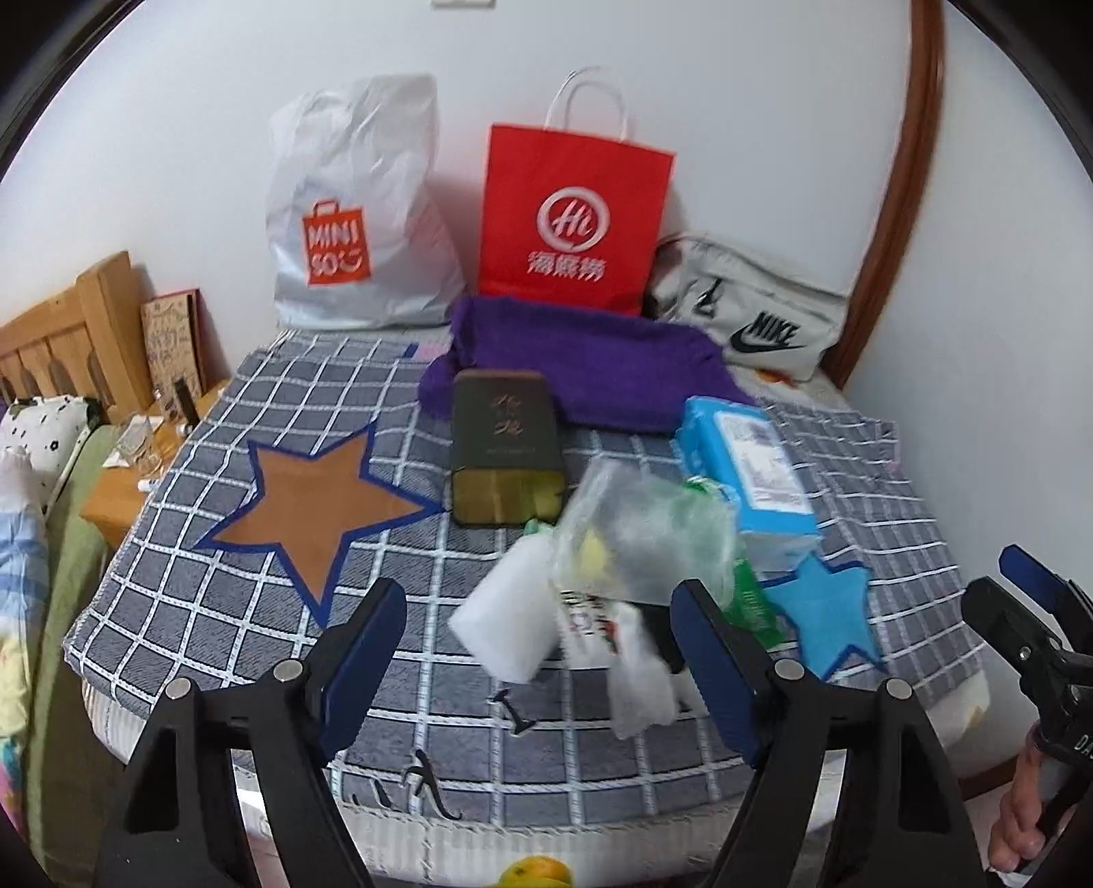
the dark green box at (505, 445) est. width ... 76mm.
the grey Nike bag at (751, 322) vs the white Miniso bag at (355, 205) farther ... The grey Nike bag.
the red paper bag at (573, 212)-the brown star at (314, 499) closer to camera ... The brown star.
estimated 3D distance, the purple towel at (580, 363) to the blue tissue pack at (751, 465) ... 248mm.
